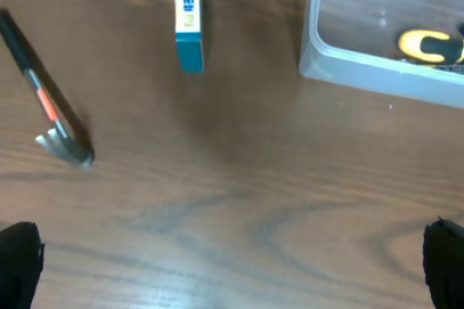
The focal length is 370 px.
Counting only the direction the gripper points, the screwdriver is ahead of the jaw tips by 28.5 centimetres.
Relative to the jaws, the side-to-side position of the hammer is 14.8 centimetres left.
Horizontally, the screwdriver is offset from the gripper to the right.
